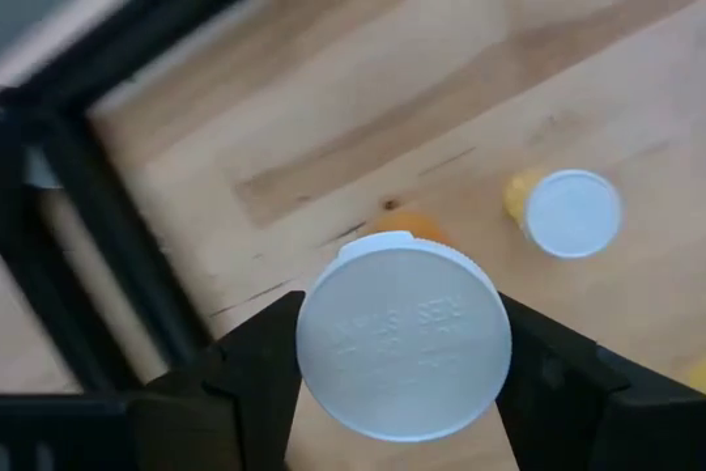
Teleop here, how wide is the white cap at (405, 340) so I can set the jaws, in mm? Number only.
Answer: 45
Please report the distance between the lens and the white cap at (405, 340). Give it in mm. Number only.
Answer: 94
